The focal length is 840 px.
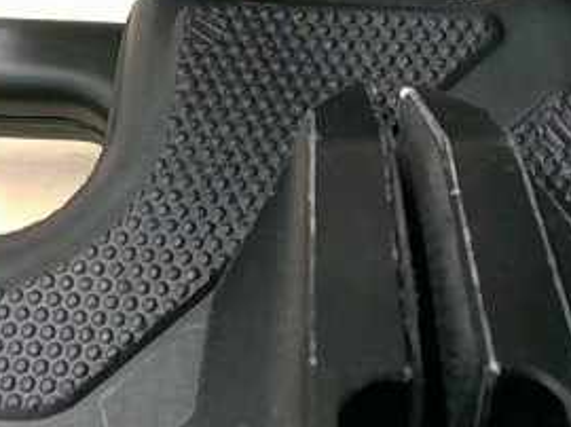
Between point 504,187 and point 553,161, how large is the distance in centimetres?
3.7

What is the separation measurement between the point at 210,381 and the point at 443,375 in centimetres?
1.8

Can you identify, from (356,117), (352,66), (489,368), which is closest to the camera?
(489,368)

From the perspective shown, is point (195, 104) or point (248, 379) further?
point (195, 104)

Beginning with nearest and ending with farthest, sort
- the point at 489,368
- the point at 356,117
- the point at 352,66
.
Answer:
the point at 489,368 < the point at 356,117 < the point at 352,66

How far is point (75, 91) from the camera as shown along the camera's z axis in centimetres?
11.5

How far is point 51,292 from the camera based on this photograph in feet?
0.306

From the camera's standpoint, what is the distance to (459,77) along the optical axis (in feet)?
0.352

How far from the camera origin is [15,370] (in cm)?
9.0

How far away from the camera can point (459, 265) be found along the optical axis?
0.062m

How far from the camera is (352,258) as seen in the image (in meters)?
0.062

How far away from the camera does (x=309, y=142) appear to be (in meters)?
0.076

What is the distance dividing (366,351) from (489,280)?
0.45 inches

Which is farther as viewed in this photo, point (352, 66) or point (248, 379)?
point (352, 66)

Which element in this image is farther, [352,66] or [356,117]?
[352,66]

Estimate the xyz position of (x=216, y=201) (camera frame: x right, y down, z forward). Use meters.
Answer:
(-0.008, -0.002, 0.098)

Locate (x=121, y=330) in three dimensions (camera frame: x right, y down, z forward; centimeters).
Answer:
(-1.7, 1.2, 9.1)

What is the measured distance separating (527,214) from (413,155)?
0.044 feet

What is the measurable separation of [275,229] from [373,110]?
19mm

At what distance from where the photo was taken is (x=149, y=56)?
108 mm

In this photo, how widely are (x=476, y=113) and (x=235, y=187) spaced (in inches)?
1.28

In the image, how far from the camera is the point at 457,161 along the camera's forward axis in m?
0.070

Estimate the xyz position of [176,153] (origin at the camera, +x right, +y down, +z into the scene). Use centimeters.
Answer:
(-1.3, -0.8, 10.2)
